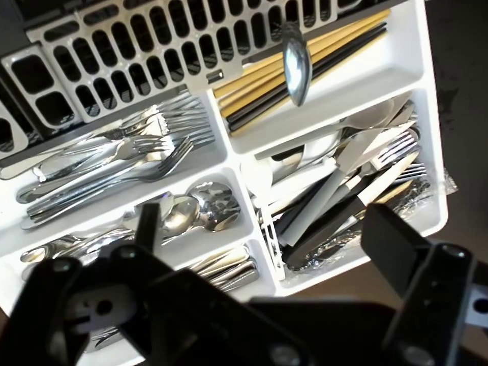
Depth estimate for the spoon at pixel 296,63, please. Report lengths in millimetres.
223
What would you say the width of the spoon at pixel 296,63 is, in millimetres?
16
